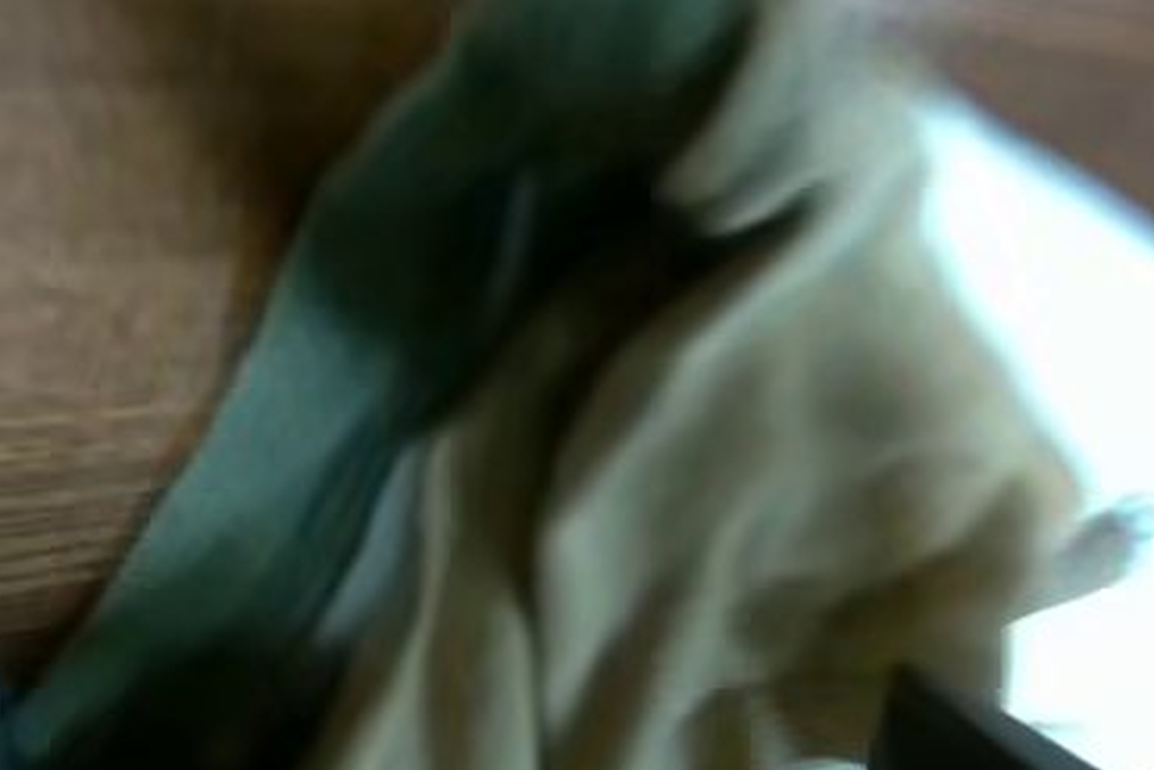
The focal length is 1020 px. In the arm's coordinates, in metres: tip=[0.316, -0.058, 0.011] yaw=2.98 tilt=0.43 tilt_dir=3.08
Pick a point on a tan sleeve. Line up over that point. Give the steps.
Tan sleeve: at (764, 442)
Where the gripper would land: (352, 566)
Gap right in the picture ≈ 0.055 m
Gap up in the picture ≈ 0.006 m
Picture right, in the arm's axes = (cos(yaw), sin(yaw)) = (cos(2.98), sin(2.98)) = (-0.987, 0.161)
Picture up, in the arm's axes = (-sin(yaw), cos(yaw)) = (-0.161, -0.987)
Move = gap right · picture right + gap up · picture up = 0.055 · (-0.987, 0.161) + 0.006 · (-0.161, -0.987) = (-0.055, 0.003) m
Goal = tip + move = (0.316, -0.058) + (-0.055, 0.003) = (0.261, -0.055) m
Length of the move = √((-0.055)² + 0.003²) = 0.055 m
Lined up before the move (within 0.02 m)? 0.055 ≥ 0.02, so no
